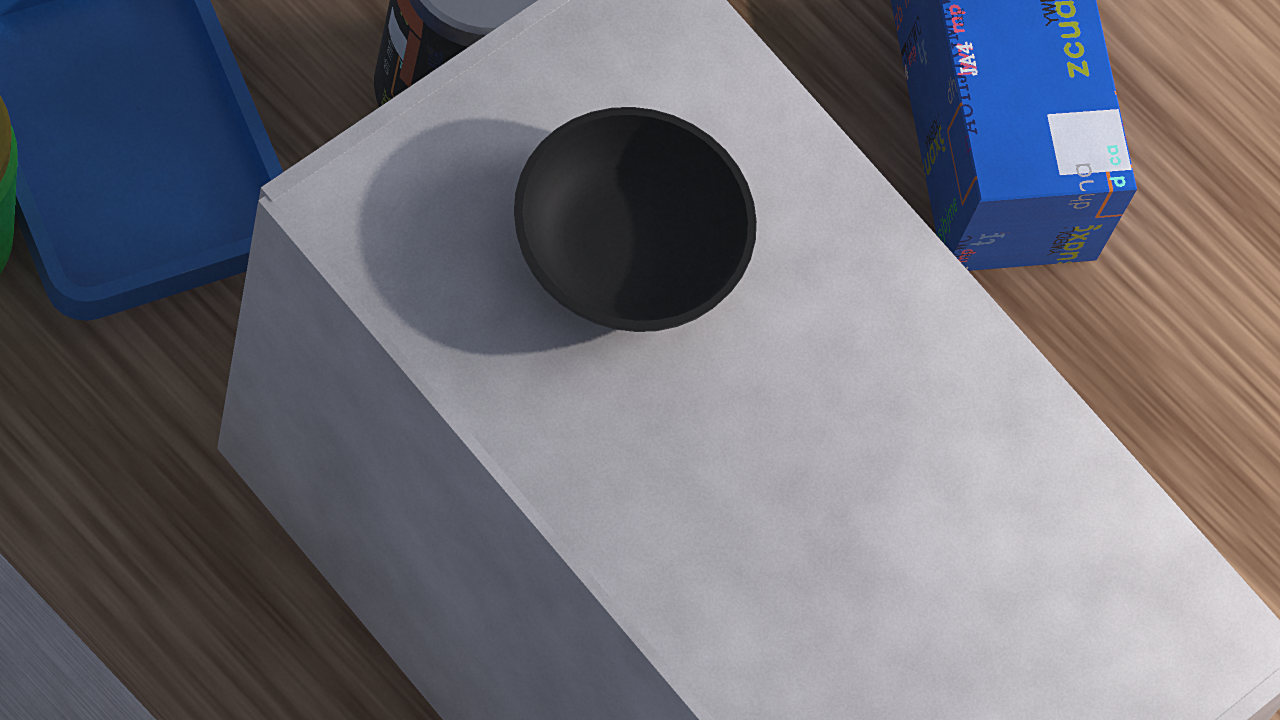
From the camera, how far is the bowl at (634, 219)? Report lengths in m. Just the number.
1.5

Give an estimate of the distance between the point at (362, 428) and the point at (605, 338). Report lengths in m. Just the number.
0.1

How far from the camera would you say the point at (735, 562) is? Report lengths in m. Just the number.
1.5

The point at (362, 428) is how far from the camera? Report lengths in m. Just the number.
1.6

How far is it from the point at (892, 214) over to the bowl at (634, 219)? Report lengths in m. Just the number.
0.1

